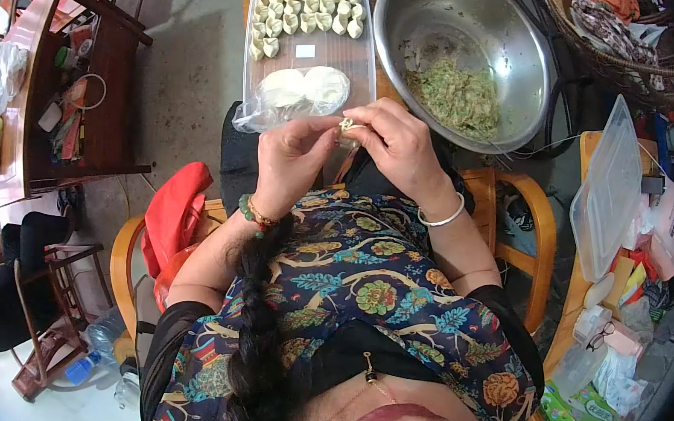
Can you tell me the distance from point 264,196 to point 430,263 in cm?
20.4

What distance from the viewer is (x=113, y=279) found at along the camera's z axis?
1.550 ft

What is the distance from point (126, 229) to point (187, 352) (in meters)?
0.56

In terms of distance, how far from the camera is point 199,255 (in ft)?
1.04

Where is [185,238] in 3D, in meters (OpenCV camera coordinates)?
(-0.399, 0.081, 0.614)

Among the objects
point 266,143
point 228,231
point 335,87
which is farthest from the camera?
point 335,87

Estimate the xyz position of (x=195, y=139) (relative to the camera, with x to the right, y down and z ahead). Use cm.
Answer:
(-60.9, -30.1, 98.5)

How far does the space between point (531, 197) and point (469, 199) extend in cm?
17.3

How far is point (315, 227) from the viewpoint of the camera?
1.182 ft

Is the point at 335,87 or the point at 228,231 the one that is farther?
the point at 335,87

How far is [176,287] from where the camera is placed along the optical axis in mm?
318

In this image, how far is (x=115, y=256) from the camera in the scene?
48.1cm

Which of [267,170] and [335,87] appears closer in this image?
[267,170]

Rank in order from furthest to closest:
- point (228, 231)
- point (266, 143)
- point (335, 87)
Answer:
point (335, 87), point (228, 231), point (266, 143)

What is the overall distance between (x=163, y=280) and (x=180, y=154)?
743 mm

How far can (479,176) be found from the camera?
67.5 cm

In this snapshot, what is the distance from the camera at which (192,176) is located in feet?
2.23

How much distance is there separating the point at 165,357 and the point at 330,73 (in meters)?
0.47

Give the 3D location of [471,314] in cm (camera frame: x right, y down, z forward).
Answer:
(13.5, 10.4, 22.2)

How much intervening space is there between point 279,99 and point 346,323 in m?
0.39

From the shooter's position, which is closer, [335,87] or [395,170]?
[395,170]

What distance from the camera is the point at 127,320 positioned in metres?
0.48

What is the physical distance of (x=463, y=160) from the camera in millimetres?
1068
